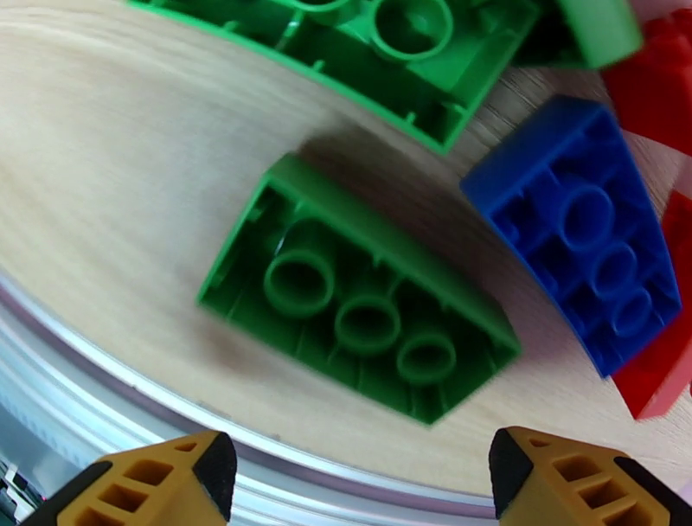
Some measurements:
If the image is given a quarter turn clockwise, would the green lego at (378,313) end up above or below the red lego at (650,384)? Above
To make the green lego at (378,313)'s bounding box enclose the red lego at (650,384) as well, do you extend it on the left or right side? Right
